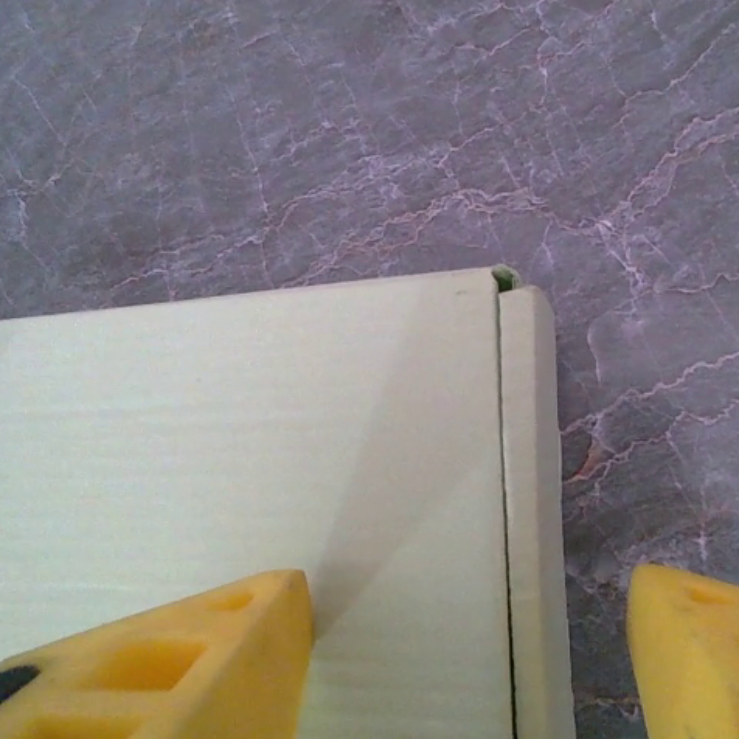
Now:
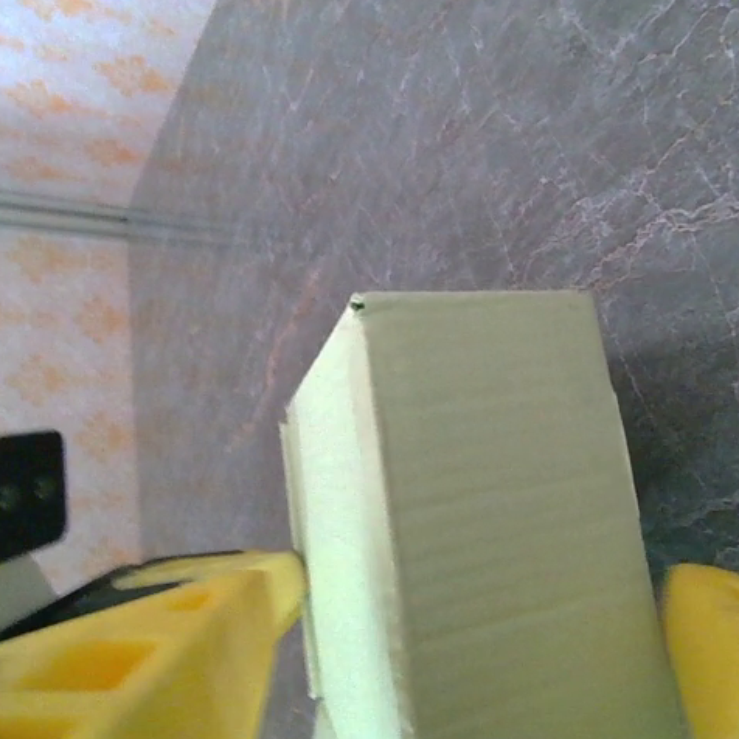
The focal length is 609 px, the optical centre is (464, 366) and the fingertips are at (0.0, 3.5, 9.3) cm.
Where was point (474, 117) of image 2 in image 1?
[240, 30]
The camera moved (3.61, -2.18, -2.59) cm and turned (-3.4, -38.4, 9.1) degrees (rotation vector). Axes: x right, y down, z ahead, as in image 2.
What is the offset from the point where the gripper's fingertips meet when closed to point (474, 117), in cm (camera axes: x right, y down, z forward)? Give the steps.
Match in image 1: (240, 30)
Lens distortion: small
With the camera's turn undone = (240, 30) rotated by (3.4, 38.4, -9.1) degrees = (608, 2)
Disparity in x = 608 - 474 = 134 px
Pixels from centre = 608 - 464 = 144 px
Depth = (focal length × move right - pixels from centre × move ahead) / disparity = (609 × 3.61 - 144 × (-2.59)) / 134 = (2198.49 - (-372.96)) / 134 = 2571.45 / 134 = 19.2 cm
Right of the camera = (x - centre x) × depth / focal length = (474 - 464) × 19.2 / 609 = 0.3 cm
Down from the camera = (y - centre y) × depth / focal length = (117 - 366) × 19.2 / 609 = -7.9 cm
Offset = (right, down, depth) - fingertips = (0.3, -7.9, 19.2) - (0.0, 3.5, 9.3) = (0.3, -11.4, 9.9) cm
Between the fingers? no
